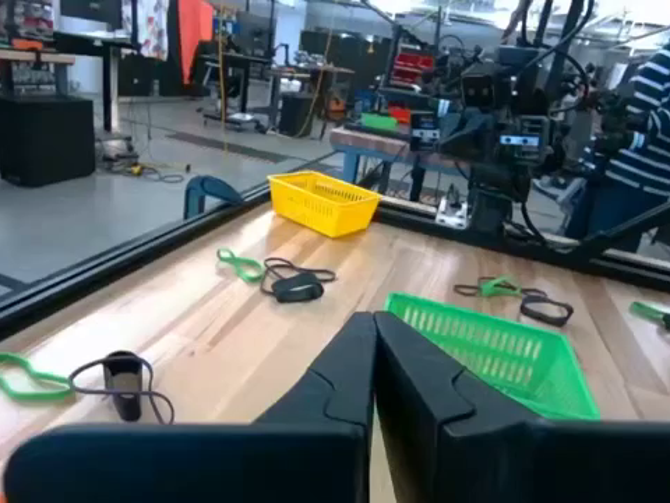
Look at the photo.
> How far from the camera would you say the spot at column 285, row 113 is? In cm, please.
About 566.5 centimetres.
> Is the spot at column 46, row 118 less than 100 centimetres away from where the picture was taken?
No
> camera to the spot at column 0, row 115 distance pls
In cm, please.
The depth is 298.7 centimetres.
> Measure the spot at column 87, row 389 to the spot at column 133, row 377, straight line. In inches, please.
It comes to 1.3 inches.
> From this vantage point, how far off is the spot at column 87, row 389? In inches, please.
12.3 inches from the camera.
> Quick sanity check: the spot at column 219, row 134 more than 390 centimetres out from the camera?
Yes
